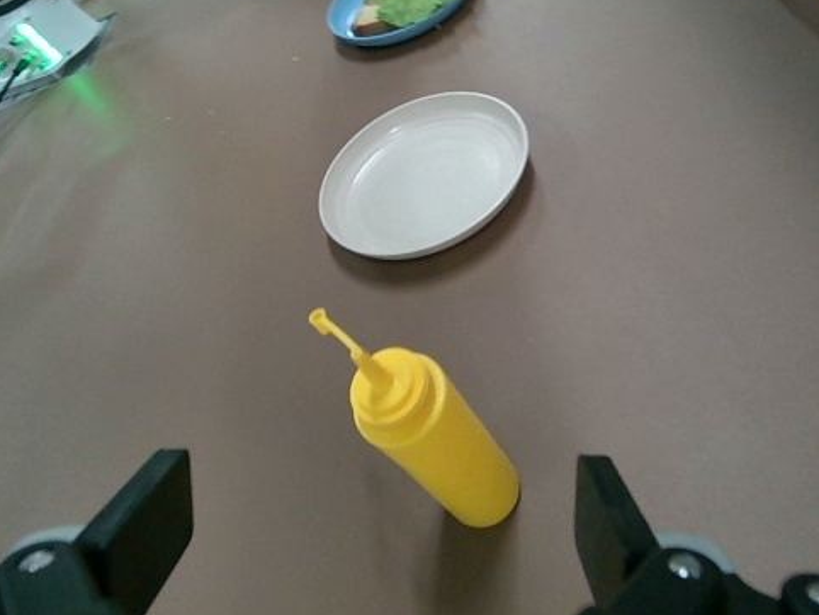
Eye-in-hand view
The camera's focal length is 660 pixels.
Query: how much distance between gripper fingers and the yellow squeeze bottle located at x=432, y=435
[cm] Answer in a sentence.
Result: The yellow squeeze bottle located at x=432, y=435 lies roughly 14.5 centimeters from the fingertips.
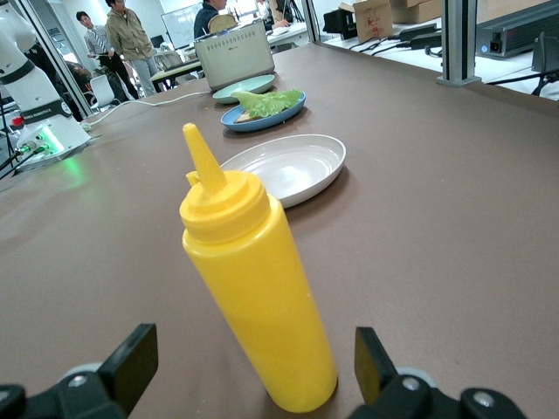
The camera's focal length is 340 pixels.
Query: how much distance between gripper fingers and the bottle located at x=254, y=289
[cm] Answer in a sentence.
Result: The bottle located at x=254, y=289 lies roughly 3.1 centimeters from the fingertips.
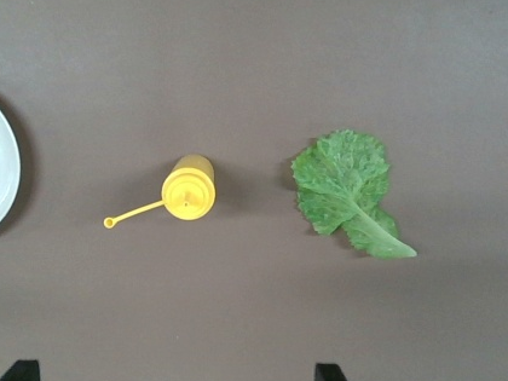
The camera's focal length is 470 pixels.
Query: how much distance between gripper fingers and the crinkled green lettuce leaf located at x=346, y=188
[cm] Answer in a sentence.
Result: The crinkled green lettuce leaf located at x=346, y=188 lies roughly 41.4 centimeters from the fingertips.
